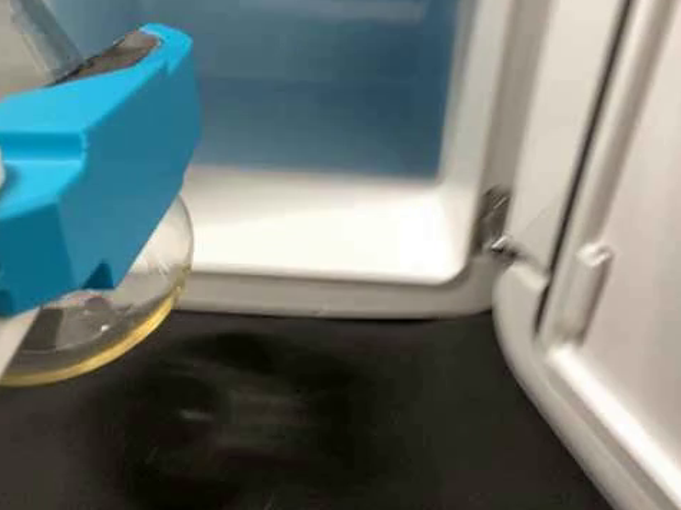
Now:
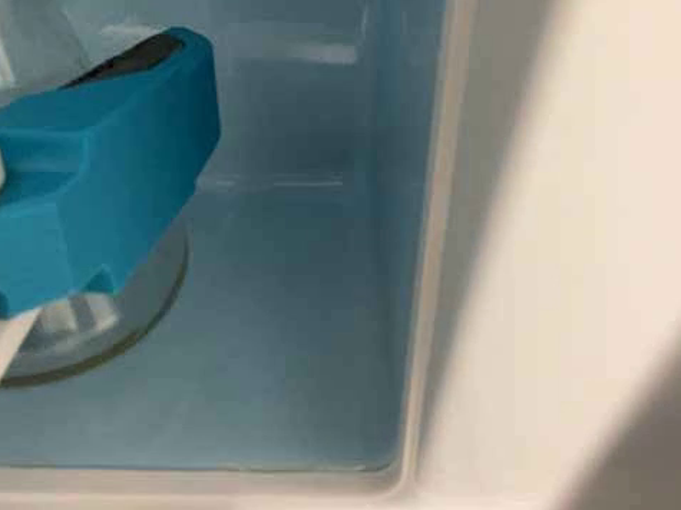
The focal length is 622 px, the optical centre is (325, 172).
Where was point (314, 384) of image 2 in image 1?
[399, 153]
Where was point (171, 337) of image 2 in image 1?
[327, 136]
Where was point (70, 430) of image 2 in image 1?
[289, 162]
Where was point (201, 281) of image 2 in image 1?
[337, 117]
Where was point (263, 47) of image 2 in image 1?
out of view
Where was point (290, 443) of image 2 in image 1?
[389, 169]
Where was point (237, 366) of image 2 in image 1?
[361, 146]
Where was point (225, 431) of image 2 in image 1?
[359, 165]
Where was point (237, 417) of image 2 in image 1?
[364, 162]
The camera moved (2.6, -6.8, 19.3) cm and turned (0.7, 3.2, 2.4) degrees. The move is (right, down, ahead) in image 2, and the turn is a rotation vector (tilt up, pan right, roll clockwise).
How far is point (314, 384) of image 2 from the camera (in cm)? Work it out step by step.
In image 1: (399, 153)
Lens distortion: small
Corrected for the turn = (399, 153) rotated by (-0.7, -3.2, -2.4) degrees = (363, 158)
Disparity in y = 158 − 384 = -226 px
Pixels from centre = 158 − 172 = -14 px
Depth = (focal length × move down − pixels from centre × move ahead) ÷ disparity = (622 × (-6.8) − (-14) × 19.3) ÷ (-226) = (-4229.6 − (-270.2)) ÷ (-226) = -3959.4 ÷ (-226) = 17.5 cm
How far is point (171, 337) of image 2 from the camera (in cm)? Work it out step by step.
In image 1: (327, 136)
Lens distortion: small
Corrected for the turn = (327, 136) rotated by (-0.7, -3.2, -2.4) degrees = (291, 144)
Disparity in y = 144 − 337 = -193 px
Pixels from centre = 144 − 172 = -28 px
Depth = (focal length × move down − pixels from centre × move ahead) ÷ disparity = (622 × (-6.8) − (-28) × 19.3) ÷ (-193) = (-4229.6 − (-540.4)) ÷ (-193) = -3689.2 ÷ (-193) = 19.1 cm
